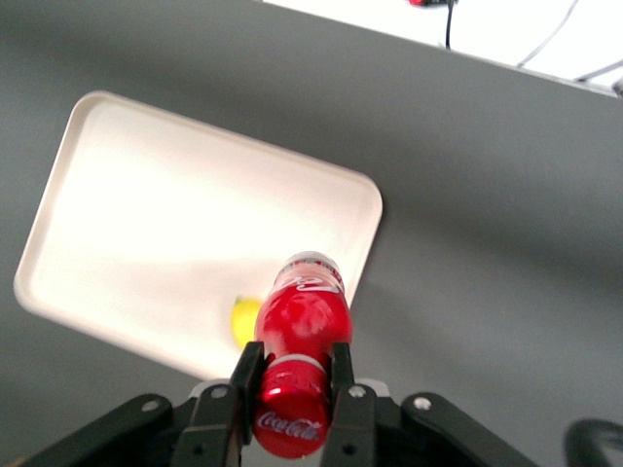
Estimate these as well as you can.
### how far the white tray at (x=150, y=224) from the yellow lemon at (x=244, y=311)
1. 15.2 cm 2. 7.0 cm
1.

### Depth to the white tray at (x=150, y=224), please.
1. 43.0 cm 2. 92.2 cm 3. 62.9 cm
1.

